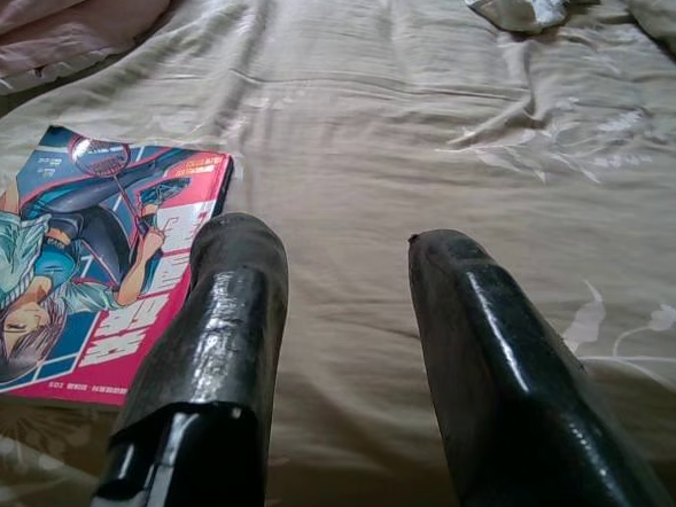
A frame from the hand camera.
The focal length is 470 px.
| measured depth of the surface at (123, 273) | 30.6 centimeters |
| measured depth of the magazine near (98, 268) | 30.6 centimeters |
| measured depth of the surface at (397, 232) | 36.8 centimeters |
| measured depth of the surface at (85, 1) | 42.8 centimeters |
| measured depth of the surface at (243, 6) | 54.0 centimeters |
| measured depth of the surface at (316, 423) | 28.1 centimeters |
